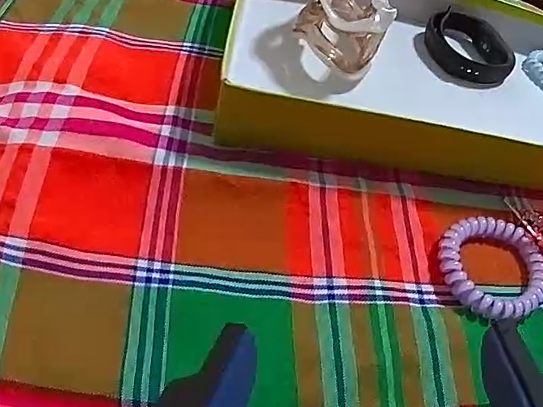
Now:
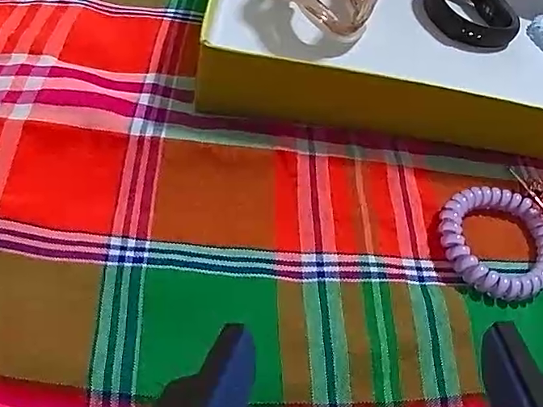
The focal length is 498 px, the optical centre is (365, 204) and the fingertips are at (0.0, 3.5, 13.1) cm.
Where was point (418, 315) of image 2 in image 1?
[419, 334]
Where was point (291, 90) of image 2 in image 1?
[302, 126]
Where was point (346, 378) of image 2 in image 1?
[354, 390]
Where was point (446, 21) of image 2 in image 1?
[446, 58]
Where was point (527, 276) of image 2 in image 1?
[519, 299]
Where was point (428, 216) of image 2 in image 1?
[429, 243]
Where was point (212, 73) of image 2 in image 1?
[229, 108]
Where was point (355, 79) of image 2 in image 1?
[363, 117]
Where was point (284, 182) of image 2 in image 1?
[297, 211]
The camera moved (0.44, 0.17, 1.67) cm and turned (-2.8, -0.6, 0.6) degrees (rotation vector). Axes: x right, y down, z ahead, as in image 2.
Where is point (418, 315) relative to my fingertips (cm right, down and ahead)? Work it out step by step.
In image 1: (419, 334)
Lens distortion: small
Corrected for the turn = (419, 334) rotated by (2.8, 0.6, -0.6) degrees = (425, 308)
Disparity in x = 425 − 418 = 7 px, too small to triangulate
Estimated depth ≈ 16.4 cm
Right of the camera = (x − centre x) × depth ÷ focal length = (418 − 365) × 16.4 ÷ 498 = 1.7 cm
Down from the camera = (y − centre y) × depth ÷ focal length = (315 − 204) × 16.4 ÷ 498 = 3.7 cm
Offset = (right, down, depth) − fingertips = (1.7, 3.7, 16.4) − (0.0, 3.5, 13.1) = (1.7, 0.2, 3.3) cm
Would closing now pinch that exact spot? no
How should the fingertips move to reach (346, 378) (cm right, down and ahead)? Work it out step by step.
In image 1: (354, 390)
Lens distortion: small
Corrected for the turn = (354, 390) rotated by (2.8, 0.6, -0.6) degrees = (361, 363)
Disparity in x = 361 − 346 = 15 px
Pixels from centre = 361 − 365 = -4 px
Depth = (focal length × move right − pixels from centre × move ahead) ÷ disparity = (498 × 0.44 − (-4) × 1.67) ÷ 15 = (219.12 − (-6.68)) ÷ 15 = 225.8 ÷ 15 = 15.1 cm
Right of the camera ≈ -0.6 cm
Down from the camera ≈ 5.5 cm
Offset = (right, down, depth) − fingertips = (-0.6, 5.5, 15.1) − (0.0, 3.5, 13.1) = (-0.6, 2.0, 2.0) cm
Would closing now pinch that exact spot? no
